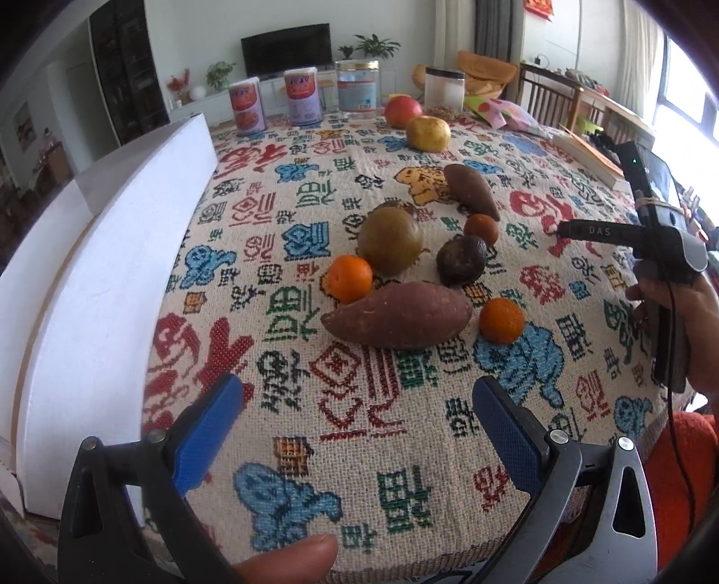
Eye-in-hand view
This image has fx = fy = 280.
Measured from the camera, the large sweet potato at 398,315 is 0.155 m away.
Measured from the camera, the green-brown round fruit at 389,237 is 0.188 m away.
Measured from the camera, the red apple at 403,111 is 0.391 m away.
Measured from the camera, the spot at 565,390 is 0.145 m away.
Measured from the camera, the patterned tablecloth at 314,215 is 0.270 m away.
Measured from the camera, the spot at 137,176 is 0.169 m away.
